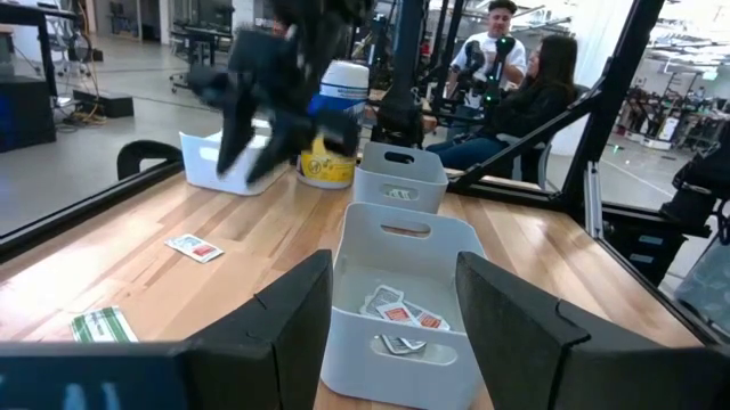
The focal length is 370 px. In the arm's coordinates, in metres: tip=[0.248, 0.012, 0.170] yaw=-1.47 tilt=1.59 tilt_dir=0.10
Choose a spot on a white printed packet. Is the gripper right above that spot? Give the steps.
White printed packet: pixel (186, 244)
Where the gripper would land: below the image
Offset right in the image ≈ -0.197 m
Offset up in the image ≈ 0.295 m
Image right, in the arm's axes = (cos(yaw), sin(yaw)) = (cos(-1.47), sin(-1.47)) = (0.101, -0.995)
Image up, in the arm's axes = (-sin(yaw), cos(yaw)) = (0.995, 0.101)
Move = offset right × image right + offset up × image up = -0.197 × (0.101, -0.995) + 0.295 × (0.995, 0.101) = (0.274, 0.226) m
New position = tip + move = (0.248, 0.012) + (0.274, 0.226) = (0.522, 0.238) m
Distance to move = √(0.274² + 0.226²) = 0.355 m
Lined up (within 0.02 m)? 0.355 ≥ 0.02, so no
